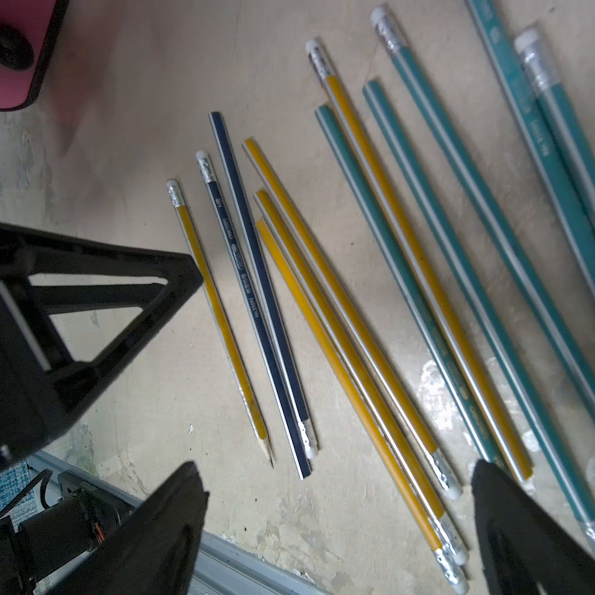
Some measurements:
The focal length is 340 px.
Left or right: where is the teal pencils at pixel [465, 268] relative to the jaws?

Pretty sure it's right.

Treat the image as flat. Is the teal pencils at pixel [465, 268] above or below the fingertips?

In the image, the teal pencils at pixel [465, 268] is above the fingertips.

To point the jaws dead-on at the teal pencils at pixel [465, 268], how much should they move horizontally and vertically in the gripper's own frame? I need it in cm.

In the gripper's own frame, pointing the fingers straight at the teal pencils at pixel [465, 268] calls for a shift of 4.7 centimeters right and 4.0 centimeters up.

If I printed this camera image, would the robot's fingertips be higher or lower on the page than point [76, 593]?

The robot's fingertips are higher in the camera image.

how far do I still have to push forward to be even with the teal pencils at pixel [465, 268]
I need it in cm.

The teal pencils at pixel [465, 268] is 5.4 centimeters ahead.

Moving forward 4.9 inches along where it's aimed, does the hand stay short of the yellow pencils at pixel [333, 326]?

No.

